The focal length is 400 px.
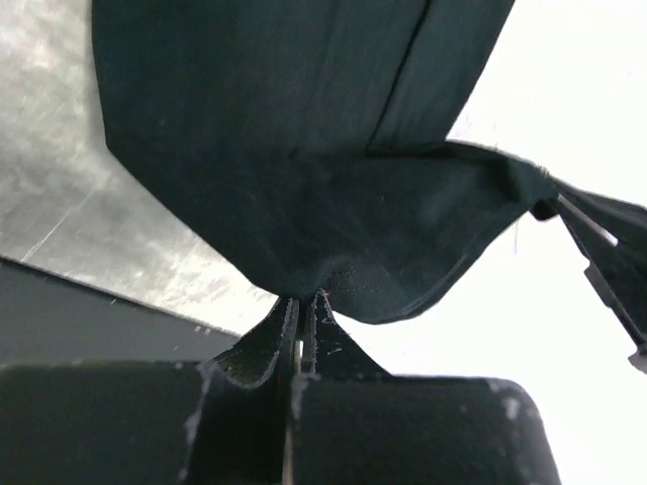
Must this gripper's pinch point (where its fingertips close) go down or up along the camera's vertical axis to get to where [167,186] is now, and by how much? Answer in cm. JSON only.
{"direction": "up", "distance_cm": 4.9}

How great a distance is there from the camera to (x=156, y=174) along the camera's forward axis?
20.6 cm

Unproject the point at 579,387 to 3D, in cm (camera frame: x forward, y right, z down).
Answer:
(69.9, 46.0, 25.5)

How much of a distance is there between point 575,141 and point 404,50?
0.527 meters

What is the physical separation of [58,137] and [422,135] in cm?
26.5

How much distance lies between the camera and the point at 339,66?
0.248 m

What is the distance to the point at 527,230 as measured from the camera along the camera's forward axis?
0.722 meters

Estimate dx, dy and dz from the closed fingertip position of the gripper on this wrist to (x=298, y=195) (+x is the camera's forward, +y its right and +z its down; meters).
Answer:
(0.112, -0.009, -0.050)

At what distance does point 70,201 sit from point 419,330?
1.869ft

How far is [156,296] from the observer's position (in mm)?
251

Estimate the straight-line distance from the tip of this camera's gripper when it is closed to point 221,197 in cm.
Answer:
10.9

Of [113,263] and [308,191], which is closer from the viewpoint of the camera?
[113,263]

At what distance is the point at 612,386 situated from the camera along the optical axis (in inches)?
26.74

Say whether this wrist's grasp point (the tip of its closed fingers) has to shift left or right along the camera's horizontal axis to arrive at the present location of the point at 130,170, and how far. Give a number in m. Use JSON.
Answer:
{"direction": "left", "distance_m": 0.089}

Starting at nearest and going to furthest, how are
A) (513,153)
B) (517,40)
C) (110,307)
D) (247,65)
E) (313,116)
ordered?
(247,65), (110,307), (313,116), (517,40), (513,153)

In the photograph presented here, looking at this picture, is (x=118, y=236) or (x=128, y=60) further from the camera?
(x=118, y=236)

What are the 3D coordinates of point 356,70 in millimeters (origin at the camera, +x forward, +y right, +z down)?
(260, 23, -115)

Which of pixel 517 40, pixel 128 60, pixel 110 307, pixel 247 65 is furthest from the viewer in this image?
pixel 517 40

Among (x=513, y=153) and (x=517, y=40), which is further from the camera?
(x=513, y=153)

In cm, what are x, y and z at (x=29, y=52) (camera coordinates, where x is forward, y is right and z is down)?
(14.8, -11.0, -7.3)

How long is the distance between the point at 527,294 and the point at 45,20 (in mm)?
828

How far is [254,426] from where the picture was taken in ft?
0.174

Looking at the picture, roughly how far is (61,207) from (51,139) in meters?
0.033

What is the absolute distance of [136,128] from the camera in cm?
18.8

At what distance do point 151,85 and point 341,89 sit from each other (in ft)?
0.406

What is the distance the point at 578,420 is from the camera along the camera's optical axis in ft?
2.238

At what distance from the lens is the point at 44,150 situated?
168 millimetres
